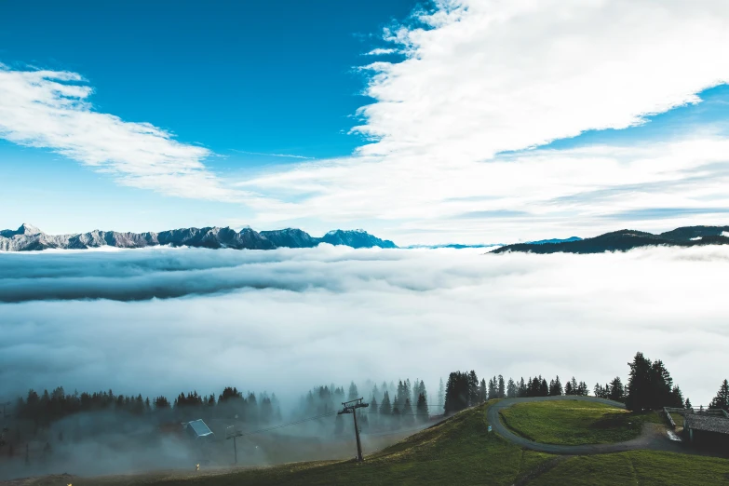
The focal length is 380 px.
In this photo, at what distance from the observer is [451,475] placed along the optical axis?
54594mm

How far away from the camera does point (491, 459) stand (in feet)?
194

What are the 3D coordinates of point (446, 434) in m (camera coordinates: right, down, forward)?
(17.16, 40.08, 79.56)

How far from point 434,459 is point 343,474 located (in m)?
15.7

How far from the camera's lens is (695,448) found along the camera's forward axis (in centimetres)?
5612

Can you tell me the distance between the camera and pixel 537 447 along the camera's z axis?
61.6 m

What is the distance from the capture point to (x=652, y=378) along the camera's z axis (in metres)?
76.8

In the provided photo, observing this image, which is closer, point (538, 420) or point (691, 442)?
point (691, 442)

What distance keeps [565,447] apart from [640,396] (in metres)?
29.0

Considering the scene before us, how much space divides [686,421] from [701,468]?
681 inches

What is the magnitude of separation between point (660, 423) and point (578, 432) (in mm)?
14837

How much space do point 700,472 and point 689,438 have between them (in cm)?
1655

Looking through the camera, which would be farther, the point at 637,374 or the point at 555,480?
the point at 637,374

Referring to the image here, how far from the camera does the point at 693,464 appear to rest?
159ft

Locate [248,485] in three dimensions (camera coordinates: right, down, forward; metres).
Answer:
(-19.14, 39.89, 62.47)

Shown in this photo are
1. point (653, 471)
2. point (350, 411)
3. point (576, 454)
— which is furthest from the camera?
point (350, 411)

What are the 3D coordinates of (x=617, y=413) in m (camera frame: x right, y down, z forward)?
(49.50, 33.40, 74.25)

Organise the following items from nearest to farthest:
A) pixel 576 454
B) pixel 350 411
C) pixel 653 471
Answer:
pixel 653 471 < pixel 576 454 < pixel 350 411

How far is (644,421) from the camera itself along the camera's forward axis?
67.2m

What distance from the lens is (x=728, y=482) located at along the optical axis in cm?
4203

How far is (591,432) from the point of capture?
65.1 metres

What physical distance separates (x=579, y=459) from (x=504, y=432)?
768 inches
